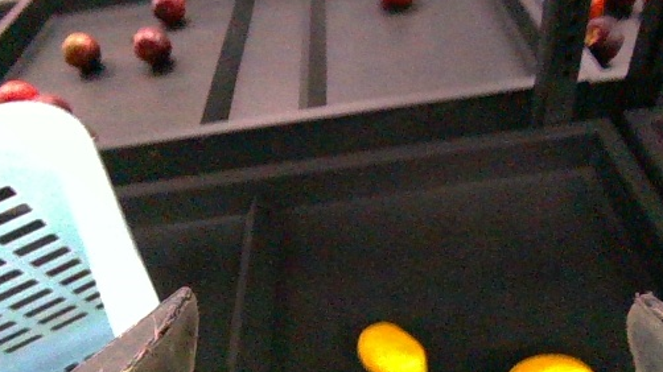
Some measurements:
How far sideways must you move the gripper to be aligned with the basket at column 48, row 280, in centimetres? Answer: 20.5cm to the left.
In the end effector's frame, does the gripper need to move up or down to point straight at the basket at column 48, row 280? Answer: Down.
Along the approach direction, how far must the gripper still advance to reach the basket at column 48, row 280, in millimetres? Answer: About 172mm.
